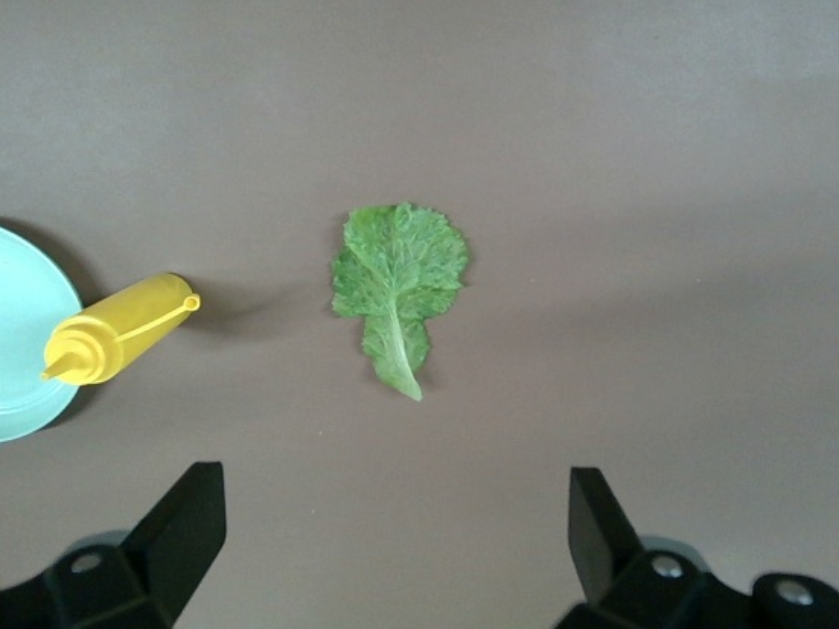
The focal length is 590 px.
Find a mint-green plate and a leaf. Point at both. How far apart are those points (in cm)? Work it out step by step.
Mint-green plate: pixel (12, 294), depth ≈ 50.2 cm
Leaf: pixel (398, 267), depth ≈ 50.7 cm
Gap in the image plane ≈ 33.2 cm
Depth gap = 50.7 − 50.2 = 0.5 cm
Distance = √(gap in the image plane² + depth gap²) = √(33.2² + 0.5²) = 33.2 cm
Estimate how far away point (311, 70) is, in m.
0.487
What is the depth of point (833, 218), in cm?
54.1
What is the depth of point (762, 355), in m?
0.564
